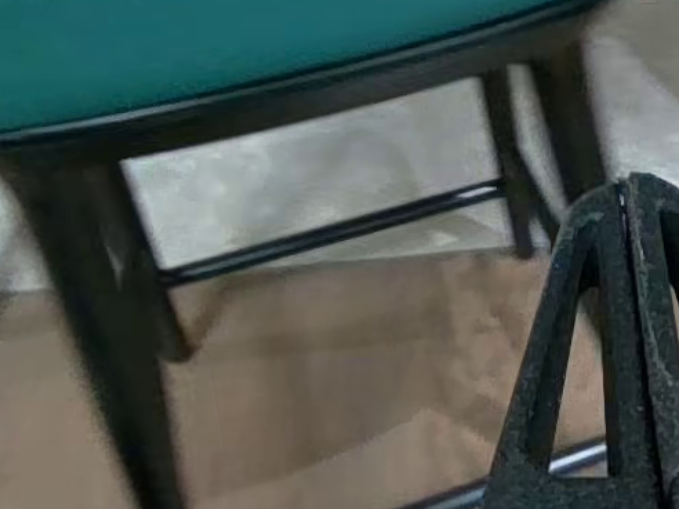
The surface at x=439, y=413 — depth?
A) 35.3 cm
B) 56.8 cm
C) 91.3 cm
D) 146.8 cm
C)
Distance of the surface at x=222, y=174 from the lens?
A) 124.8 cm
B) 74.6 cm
A)
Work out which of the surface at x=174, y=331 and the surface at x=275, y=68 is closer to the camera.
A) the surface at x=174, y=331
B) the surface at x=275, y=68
B)
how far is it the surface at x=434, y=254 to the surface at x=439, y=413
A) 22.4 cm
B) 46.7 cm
A)
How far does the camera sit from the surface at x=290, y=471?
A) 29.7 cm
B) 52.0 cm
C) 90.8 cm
C)
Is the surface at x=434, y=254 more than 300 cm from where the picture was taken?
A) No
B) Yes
A)
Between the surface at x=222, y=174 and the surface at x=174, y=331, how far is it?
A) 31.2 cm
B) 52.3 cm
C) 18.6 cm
A)
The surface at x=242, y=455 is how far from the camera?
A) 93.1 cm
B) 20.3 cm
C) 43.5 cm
A)
